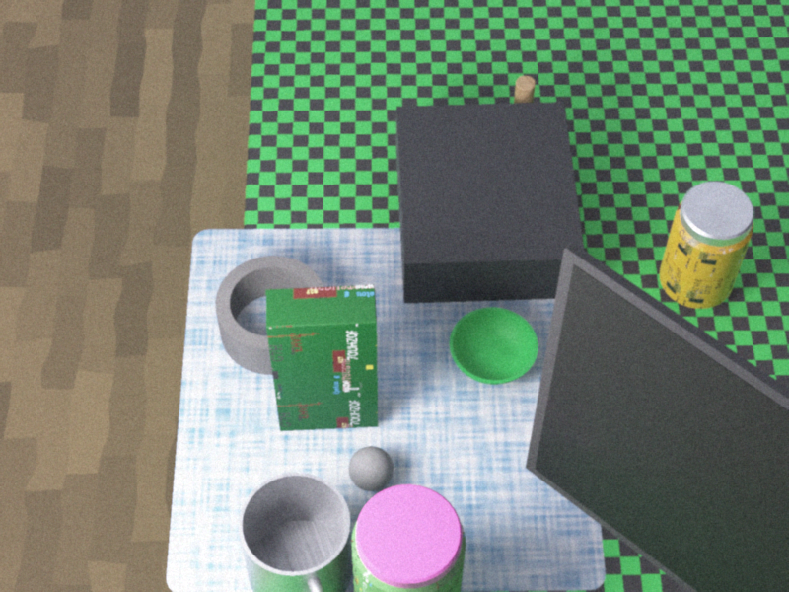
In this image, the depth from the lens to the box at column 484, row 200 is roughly one hundred thirty-nine centimetres.
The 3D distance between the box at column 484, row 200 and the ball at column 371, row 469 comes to twenty-nine centimetres.
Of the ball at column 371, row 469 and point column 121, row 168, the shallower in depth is the ball at column 371, row 469.
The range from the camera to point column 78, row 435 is two hundred sixteen centimetres.
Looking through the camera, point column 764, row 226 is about one hundred forty-six centimetres away.
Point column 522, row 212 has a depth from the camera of one hundred thirty-eight centimetres.
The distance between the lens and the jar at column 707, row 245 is one hundred thirty-two centimetres.
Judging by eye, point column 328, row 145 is one hundred fifty-one centimetres from the camera.
